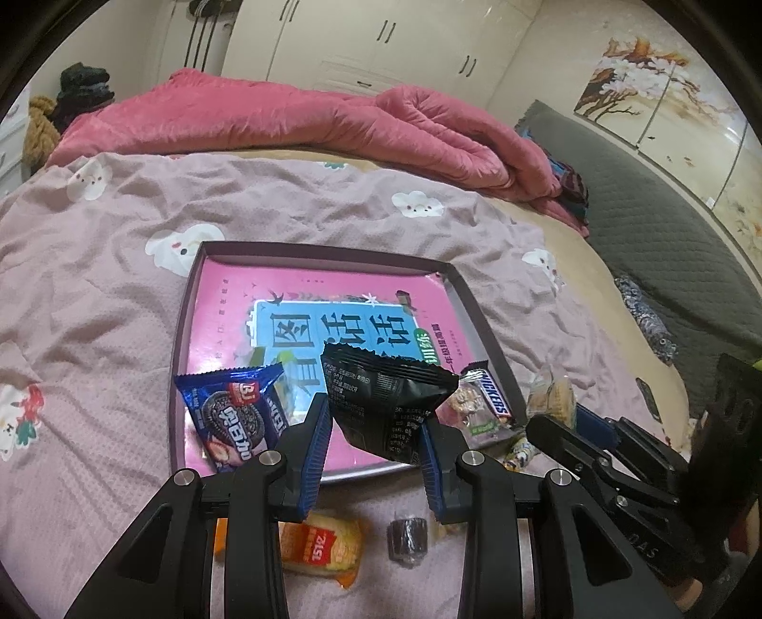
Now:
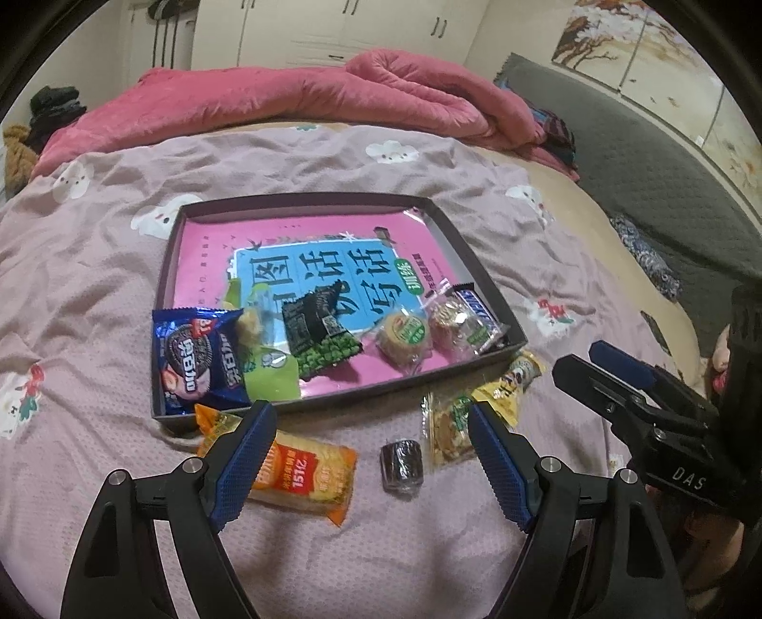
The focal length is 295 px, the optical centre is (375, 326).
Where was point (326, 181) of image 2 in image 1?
[352, 233]
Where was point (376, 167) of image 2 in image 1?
[401, 221]
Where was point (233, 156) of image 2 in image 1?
[257, 186]
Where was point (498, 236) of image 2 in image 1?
[513, 308]
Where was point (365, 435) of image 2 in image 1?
[377, 510]
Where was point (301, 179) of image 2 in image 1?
[326, 225]
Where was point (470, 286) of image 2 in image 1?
[485, 364]
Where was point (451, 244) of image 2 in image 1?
[470, 317]
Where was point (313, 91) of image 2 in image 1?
[343, 123]
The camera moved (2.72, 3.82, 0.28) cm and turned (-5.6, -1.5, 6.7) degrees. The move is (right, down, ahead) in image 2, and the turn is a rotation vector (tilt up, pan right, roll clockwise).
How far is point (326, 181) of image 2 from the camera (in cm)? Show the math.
In image 1: (352, 233)
Lens distortion: too large to triangulate
Estimated depth ≈ 34.4 cm
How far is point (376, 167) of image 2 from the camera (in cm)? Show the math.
In image 1: (401, 221)
Lens distortion: too large to triangulate
Estimated depth ≈ 39.0 cm
